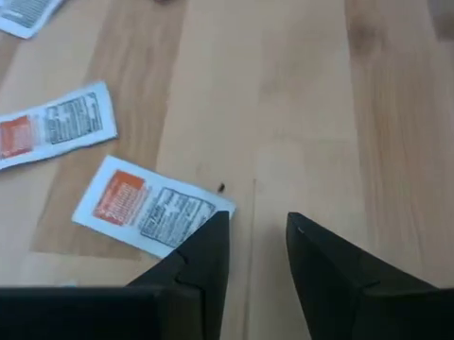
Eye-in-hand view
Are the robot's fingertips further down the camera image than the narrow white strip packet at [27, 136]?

Yes.

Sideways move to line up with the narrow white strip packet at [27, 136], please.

About 0.10 m to the left.

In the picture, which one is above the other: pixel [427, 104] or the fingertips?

In the picture, pixel [427, 104] is above the fingertips.

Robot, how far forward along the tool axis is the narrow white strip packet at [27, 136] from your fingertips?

Still 0.04 m.

